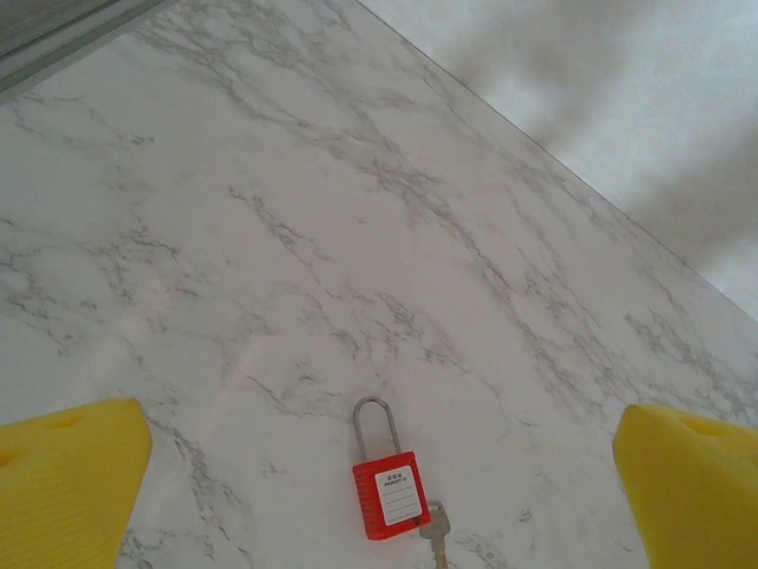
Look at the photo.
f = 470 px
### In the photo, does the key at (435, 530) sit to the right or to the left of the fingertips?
Right.

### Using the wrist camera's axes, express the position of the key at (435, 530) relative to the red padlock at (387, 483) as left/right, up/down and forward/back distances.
0.033 metres right, 0.041 metres down and 0.021 metres forward.

